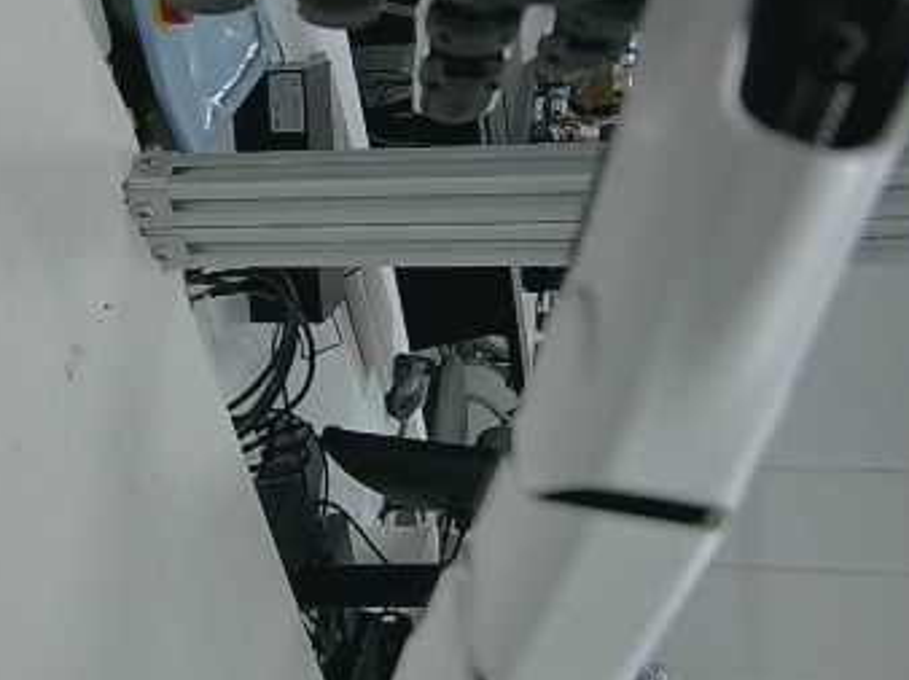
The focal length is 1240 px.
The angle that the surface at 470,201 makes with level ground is 86 deg.
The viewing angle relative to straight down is 80 deg.
